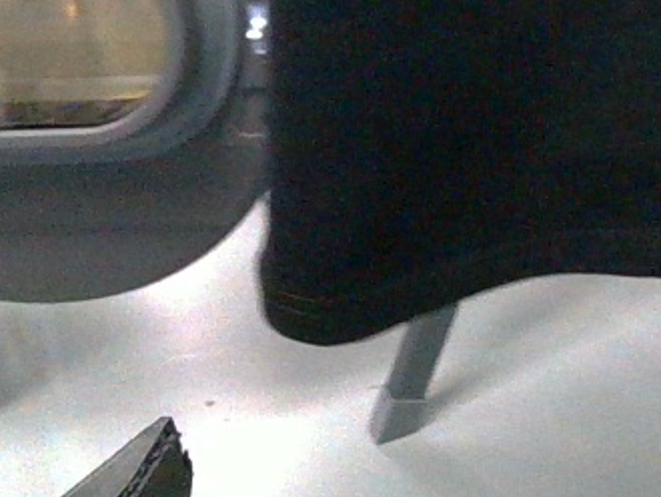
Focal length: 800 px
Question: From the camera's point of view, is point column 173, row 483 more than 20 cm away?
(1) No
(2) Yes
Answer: 1

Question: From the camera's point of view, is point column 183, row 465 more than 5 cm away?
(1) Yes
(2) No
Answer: 1

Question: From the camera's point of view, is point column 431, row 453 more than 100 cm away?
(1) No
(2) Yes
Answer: 1

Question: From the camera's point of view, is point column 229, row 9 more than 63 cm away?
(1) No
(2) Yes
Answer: 1

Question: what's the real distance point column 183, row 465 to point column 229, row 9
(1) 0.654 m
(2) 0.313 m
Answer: 2

